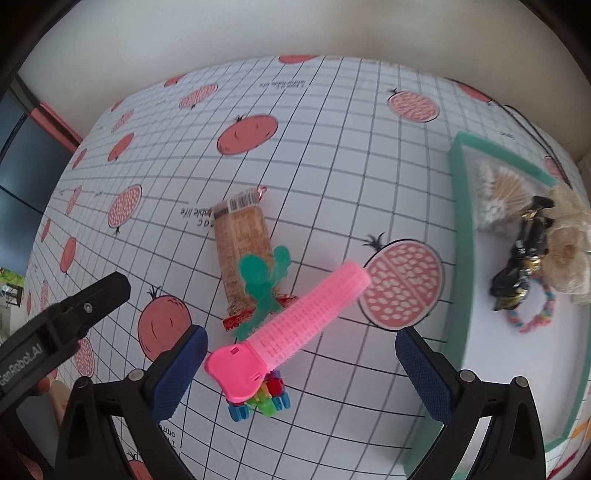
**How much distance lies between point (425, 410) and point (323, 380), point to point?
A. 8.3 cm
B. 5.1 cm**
A

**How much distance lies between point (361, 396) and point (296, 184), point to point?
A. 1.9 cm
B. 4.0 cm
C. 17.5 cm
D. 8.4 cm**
C

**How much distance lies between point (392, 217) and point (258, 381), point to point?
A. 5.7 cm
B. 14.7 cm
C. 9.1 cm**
B

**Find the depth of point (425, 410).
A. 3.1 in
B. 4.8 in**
B

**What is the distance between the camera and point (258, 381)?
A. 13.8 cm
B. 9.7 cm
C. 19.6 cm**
B

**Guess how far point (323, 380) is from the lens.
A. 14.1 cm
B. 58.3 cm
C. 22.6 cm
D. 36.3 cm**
A

